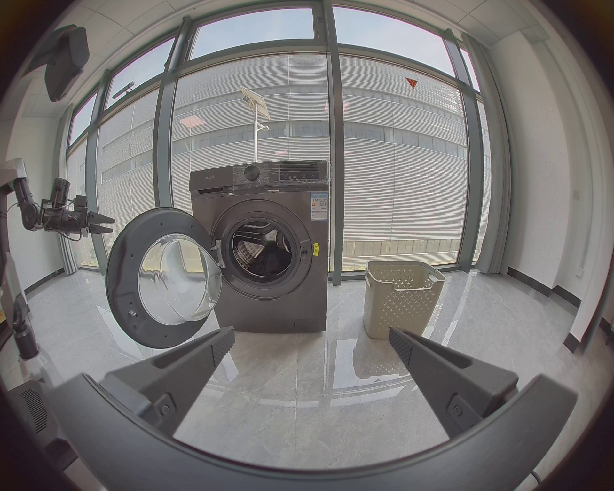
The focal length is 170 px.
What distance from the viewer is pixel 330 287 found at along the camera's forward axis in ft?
4.192

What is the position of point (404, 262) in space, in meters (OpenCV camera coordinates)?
(0.542, 0.096, 0.848)

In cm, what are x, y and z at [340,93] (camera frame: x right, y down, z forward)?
(23.1, -105.8, 89.6)

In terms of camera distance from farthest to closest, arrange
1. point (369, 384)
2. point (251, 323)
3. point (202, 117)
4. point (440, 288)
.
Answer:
point (202, 117), point (251, 323), point (440, 288), point (369, 384)

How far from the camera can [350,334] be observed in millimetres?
799

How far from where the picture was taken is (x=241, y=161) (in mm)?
1148

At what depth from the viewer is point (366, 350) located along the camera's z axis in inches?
26.87

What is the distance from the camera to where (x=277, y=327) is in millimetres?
792

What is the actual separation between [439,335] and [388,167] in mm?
1204

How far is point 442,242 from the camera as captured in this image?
4.472 ft

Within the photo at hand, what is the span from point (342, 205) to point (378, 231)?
1.351 ft

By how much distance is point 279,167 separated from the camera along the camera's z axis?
58.3 cm

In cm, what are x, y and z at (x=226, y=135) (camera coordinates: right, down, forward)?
(-63.9, -86.7, 108.1)

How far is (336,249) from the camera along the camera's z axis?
1.210 m

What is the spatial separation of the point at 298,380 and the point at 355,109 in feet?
5.521

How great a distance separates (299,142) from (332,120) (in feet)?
0.955

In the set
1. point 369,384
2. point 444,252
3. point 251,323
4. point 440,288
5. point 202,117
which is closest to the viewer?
point 369,384

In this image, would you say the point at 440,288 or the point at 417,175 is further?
the point at 417,175

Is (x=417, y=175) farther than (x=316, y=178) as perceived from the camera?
Yes

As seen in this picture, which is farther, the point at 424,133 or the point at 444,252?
the point at 444,252

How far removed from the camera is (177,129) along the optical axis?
102.9 cm

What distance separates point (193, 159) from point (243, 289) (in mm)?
1187

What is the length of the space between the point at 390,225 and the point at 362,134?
75.4cm
